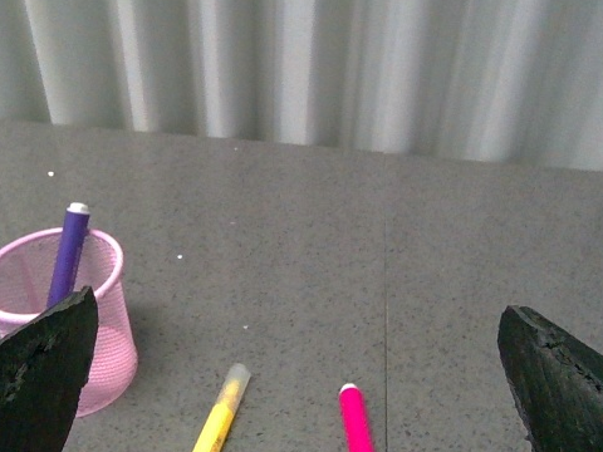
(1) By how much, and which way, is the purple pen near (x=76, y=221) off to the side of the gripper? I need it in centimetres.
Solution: left 12
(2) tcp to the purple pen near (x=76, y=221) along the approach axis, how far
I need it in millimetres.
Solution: 192
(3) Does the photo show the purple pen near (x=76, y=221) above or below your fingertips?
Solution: above
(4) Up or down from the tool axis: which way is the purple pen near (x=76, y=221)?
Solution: down
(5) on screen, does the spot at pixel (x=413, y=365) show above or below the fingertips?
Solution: below
